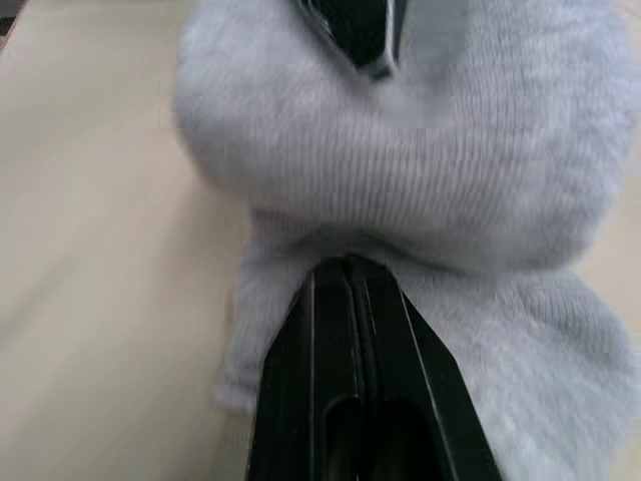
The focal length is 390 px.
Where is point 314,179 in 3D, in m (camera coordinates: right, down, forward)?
(-0.001, -0.009, 0.065)

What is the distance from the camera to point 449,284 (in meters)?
0.09

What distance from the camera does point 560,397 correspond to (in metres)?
0.08

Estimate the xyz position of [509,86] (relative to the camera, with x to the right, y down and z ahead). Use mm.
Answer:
(30, -24, 62)

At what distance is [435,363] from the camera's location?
0.06 metres

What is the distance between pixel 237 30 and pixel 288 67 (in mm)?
13

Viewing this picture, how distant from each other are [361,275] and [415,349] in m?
0.02

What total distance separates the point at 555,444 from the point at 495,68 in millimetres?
72

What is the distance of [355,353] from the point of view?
6.0cm

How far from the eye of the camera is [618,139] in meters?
0.06

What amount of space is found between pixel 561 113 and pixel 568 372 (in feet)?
0.19

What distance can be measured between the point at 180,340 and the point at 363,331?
5.7 cm

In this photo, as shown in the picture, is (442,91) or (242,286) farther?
(242,286)

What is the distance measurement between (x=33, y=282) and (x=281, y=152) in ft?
0.32

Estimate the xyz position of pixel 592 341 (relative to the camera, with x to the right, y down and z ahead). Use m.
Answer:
(0.062, 0.024, 0.088)

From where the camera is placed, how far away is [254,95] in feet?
0.21

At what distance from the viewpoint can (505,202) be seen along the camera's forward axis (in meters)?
0.06

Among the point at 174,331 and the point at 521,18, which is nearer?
the point at 521,18

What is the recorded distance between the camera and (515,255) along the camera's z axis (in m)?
0.07

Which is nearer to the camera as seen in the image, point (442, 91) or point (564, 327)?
point (442, 91)

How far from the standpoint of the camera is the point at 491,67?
0.06 metres
